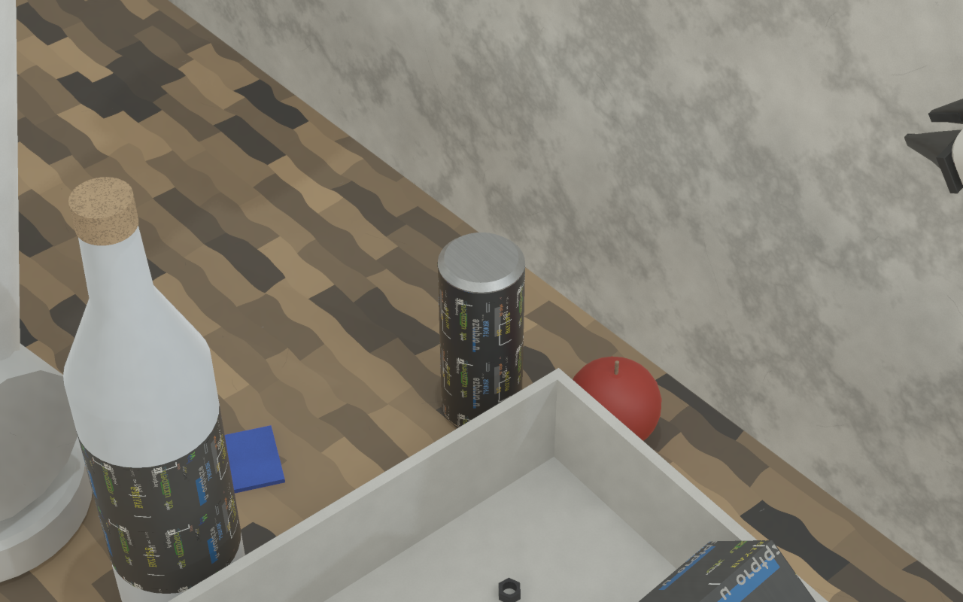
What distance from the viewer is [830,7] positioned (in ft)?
3.60

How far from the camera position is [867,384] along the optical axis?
125.5 centimetres

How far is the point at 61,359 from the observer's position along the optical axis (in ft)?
3.61

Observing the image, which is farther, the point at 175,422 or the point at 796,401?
the point at 796,401

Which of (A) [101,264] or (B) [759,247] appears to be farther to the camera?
(B) [759,247]

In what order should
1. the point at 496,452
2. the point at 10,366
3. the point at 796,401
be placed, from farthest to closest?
1. the point at 796,401
2. the point at 496,452
3. the point at 10,366

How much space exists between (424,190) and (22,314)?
58.8cm

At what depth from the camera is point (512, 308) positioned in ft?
3.21

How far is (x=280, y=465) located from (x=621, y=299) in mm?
515

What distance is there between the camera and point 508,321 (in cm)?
98.3

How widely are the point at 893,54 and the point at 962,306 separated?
0.19 meters

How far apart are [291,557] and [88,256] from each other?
0.754 ft

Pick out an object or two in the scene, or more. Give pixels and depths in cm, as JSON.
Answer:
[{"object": "can", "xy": [480, 323], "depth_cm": 97.7}, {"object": "bottle", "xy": [146, 412], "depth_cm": 81.0}]

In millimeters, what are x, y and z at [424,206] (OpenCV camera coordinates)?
(-43, -71, 1213)

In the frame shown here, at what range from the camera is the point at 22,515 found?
959 millimetres

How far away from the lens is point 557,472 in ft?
3.36

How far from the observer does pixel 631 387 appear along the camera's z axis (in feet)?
3.30

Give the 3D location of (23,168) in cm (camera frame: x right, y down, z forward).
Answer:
(-35.4, -10.3, 124.7)
